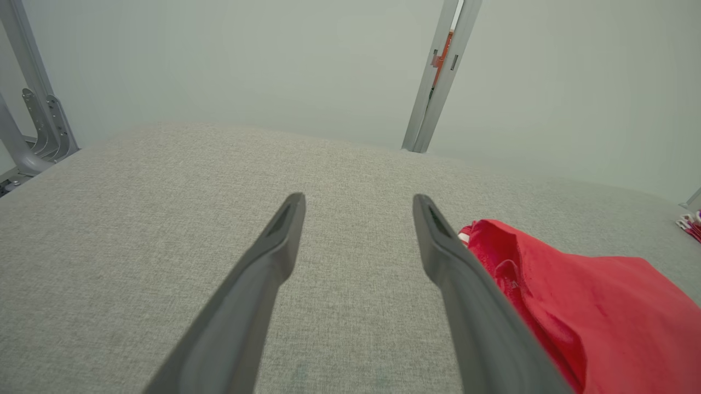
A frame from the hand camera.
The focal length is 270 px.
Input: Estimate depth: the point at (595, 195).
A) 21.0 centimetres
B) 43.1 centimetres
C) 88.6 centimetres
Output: B)
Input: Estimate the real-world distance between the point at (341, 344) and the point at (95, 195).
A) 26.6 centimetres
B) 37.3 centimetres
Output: A)
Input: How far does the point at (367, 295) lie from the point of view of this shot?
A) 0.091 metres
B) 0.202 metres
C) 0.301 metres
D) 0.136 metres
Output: B)
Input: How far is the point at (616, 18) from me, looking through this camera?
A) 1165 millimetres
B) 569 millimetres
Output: B)
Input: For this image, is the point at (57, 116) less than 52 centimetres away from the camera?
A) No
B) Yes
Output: A)
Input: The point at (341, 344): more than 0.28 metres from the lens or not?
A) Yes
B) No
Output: B)
